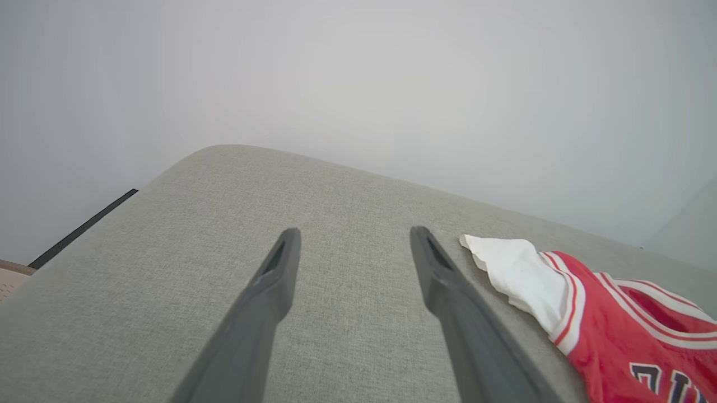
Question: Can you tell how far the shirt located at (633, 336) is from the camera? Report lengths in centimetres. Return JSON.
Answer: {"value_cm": 24.4}

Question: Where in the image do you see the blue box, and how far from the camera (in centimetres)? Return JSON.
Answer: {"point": null, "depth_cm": null}

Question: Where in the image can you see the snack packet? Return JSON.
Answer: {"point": null}

